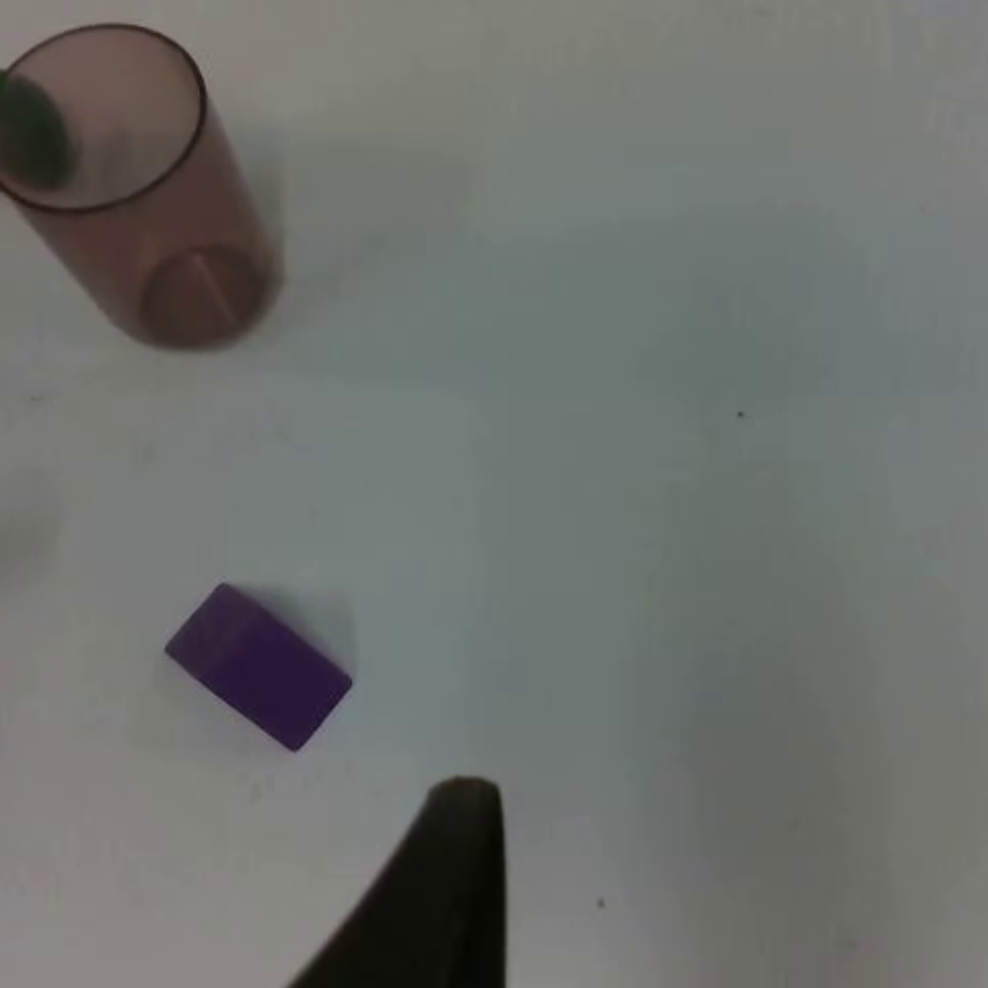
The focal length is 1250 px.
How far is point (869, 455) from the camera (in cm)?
42.5
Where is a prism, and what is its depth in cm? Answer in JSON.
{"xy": [260, 663], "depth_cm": 38.1}
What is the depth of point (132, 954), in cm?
38.0
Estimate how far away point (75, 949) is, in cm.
38.1
